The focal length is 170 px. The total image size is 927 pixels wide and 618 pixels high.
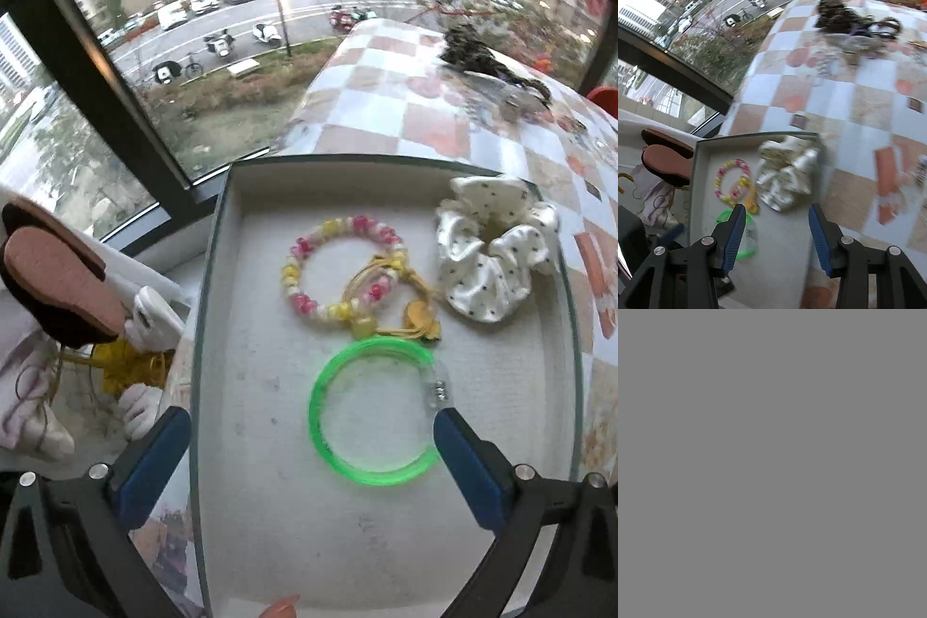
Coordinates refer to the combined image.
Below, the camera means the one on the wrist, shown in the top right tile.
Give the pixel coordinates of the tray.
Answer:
[778,253]

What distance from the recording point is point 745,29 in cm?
160.2

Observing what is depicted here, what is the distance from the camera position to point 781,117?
25.5 centimetres

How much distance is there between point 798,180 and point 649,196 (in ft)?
1.981

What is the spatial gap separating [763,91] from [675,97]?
3.017 m

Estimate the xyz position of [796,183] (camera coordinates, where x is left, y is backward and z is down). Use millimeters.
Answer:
(-25, -176, 31)

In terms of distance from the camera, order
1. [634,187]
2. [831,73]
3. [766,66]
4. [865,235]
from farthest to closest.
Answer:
1. [634,187]
2. [766,66]
3. [831,73]
4. [865,235]

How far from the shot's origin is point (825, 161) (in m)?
0.211

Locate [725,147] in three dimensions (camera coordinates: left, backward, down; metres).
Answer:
(0.079, -0.275, -0.012)

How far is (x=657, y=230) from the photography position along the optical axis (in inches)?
22.21

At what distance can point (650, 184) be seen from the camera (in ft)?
1.714

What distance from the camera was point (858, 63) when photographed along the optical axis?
0.218 meters

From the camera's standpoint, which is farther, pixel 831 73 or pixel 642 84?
pixel 642 84

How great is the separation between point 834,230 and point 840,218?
119 millimetres

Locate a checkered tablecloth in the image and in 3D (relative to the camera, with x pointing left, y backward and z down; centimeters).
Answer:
(877, 111), at (-14.1, -19.1, -6.1)

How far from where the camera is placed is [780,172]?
0.621 feet

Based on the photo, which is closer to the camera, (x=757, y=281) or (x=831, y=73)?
(x=757, y=281)

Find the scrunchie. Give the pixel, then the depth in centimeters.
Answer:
[789, 176], 17.9 centimeters

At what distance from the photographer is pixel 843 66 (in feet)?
0.753

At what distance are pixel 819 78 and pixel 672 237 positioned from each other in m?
0.342
